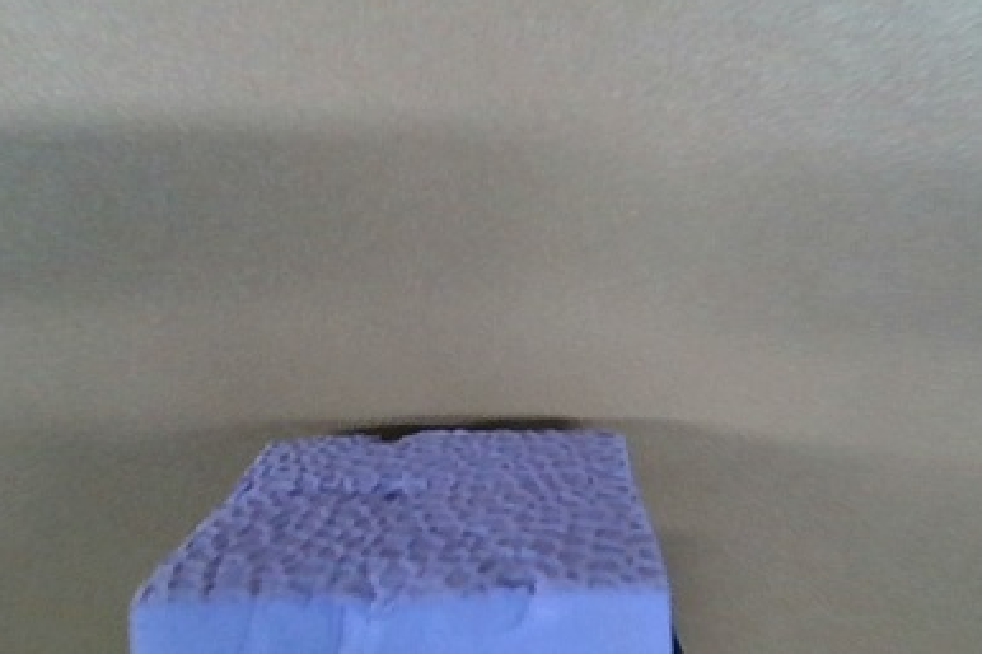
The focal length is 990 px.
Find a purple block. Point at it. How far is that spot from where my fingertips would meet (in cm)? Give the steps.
Where the fingertips would meet: pixel (445, 614), depth ≈ 16.4 cm
Purple block: pixel (438, 584), depth ≈ 10.2 cm
Ahead = object depth − fingertip depth = 10.2 − 16.4 = -6.2 cm
Right of the fingertips ≈ 0.3 cm
Down from the fingertips ≈ -2.6 cm
Distance = √(ahead² + right² + down²) = √((-6.2)² + 0.3² + (-2.6)²) = 6.7 cm
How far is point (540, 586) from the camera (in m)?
0.102
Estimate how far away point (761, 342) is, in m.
0.170
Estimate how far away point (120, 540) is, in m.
0.179
